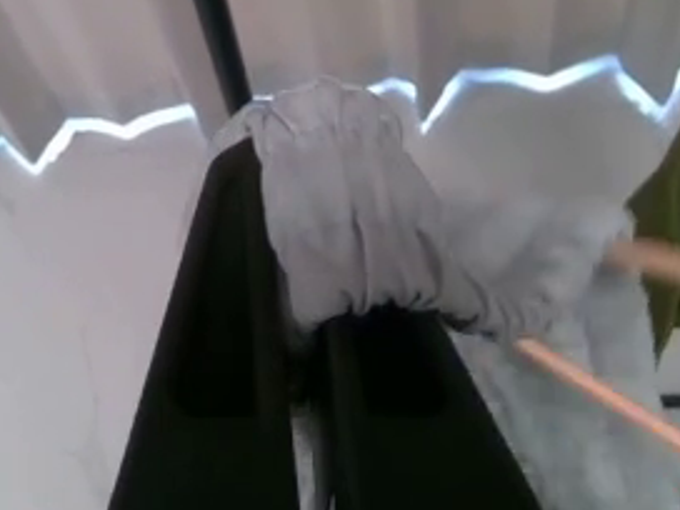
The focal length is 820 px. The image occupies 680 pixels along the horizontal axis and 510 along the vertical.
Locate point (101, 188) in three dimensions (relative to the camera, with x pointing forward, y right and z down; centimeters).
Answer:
(157.0, -47.9, -13.1)

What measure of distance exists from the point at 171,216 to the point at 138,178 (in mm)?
133

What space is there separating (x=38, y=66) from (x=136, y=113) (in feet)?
0.763

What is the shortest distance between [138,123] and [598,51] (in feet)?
2.925

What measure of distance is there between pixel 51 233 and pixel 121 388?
0.376 metres

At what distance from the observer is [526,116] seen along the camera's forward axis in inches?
61.75

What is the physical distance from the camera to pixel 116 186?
1.571 m

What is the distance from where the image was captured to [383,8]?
4.669ft

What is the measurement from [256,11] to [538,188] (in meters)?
0.581

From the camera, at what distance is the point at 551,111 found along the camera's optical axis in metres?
1.564

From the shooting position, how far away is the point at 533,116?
1566 millimetres

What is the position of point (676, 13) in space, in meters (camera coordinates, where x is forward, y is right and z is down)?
(1.417, 0.549, -0.404)

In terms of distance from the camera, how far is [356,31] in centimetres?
146.3

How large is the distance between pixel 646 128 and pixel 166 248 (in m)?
0.882

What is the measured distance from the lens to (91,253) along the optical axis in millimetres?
1496

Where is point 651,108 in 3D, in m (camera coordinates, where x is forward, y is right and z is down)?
(1.543, 0.548, -0.266)

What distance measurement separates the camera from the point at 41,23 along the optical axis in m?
1.361

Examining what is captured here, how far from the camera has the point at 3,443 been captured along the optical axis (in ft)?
4.355
